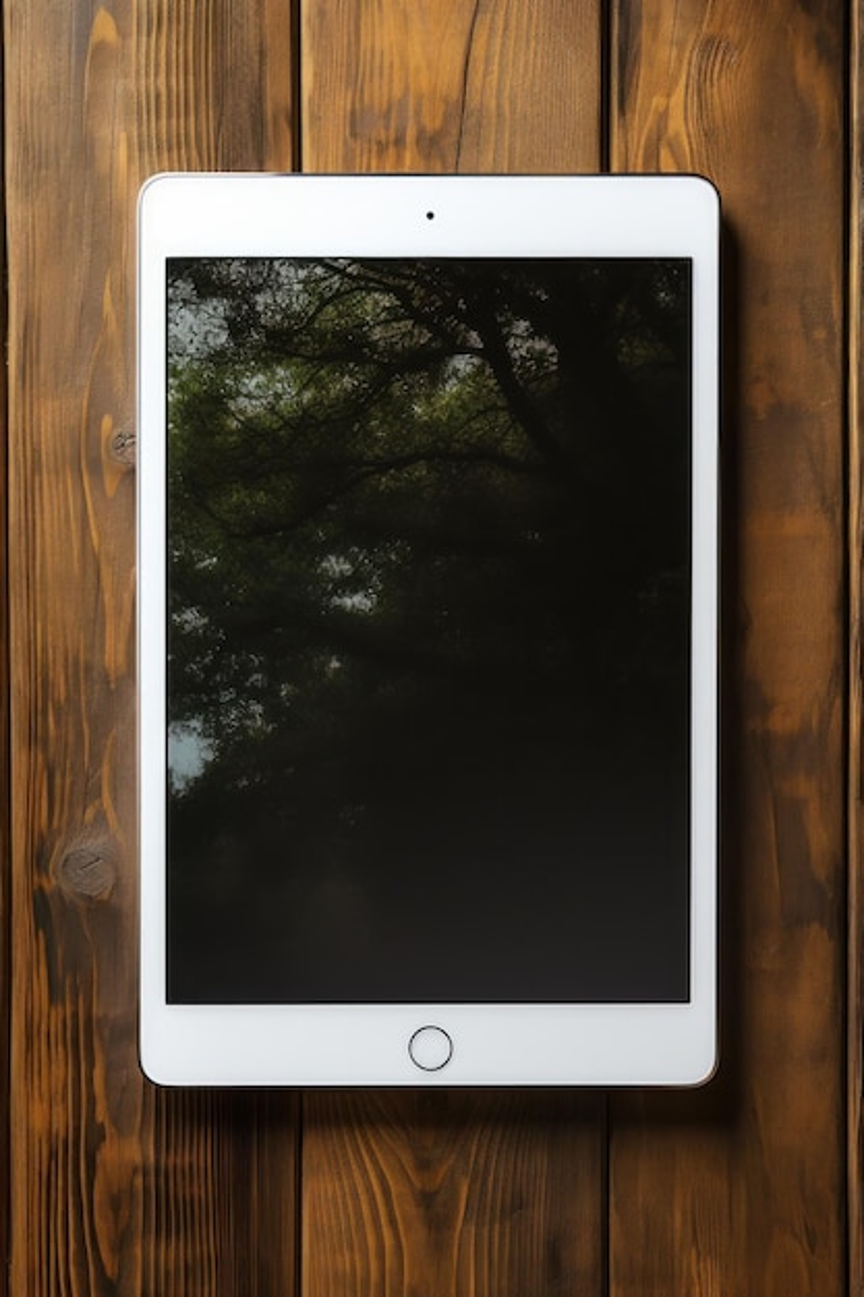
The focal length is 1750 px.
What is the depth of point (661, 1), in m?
0.405
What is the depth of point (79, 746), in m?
0.406
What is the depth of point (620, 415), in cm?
39.2
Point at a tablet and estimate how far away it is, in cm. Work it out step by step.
Pixel: (425, 628)
Opposite edges: (425, 181), (432, 1082)
Apparent size = √((432 - 425)² + (1082 - 181)²) = 901 px
Actual size ≈ 20.2 cm
Depth = focal length · actual size / apparent size = 1750 · 20.2 / 901 = 39.2 cm
